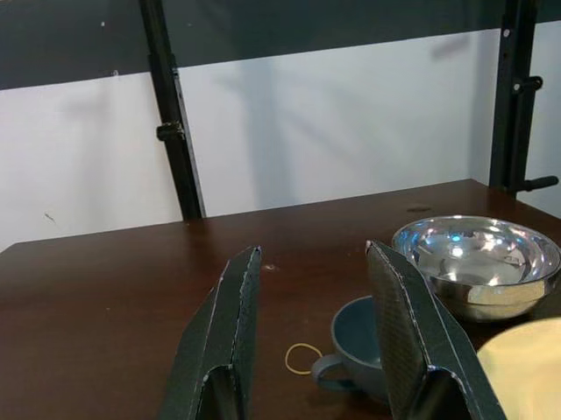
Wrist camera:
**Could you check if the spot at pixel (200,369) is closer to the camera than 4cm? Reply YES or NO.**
NO

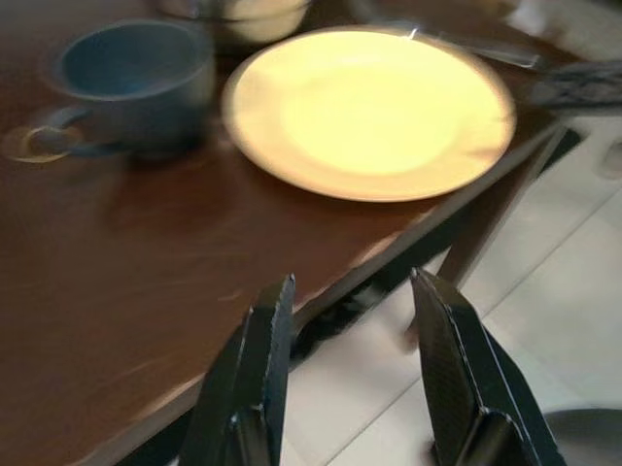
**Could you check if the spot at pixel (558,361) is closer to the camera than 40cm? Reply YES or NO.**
NO

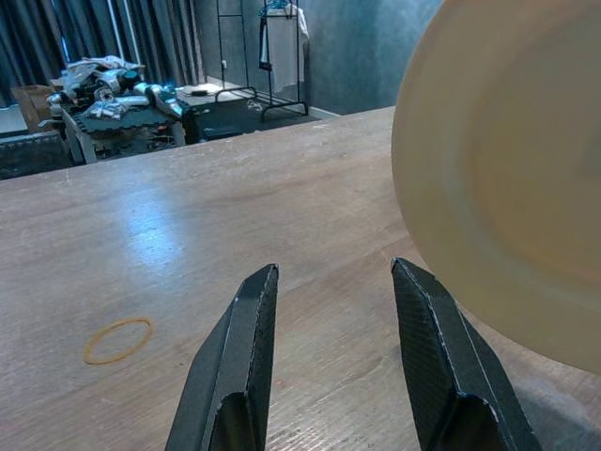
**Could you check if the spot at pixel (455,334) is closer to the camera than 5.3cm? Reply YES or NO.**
NO

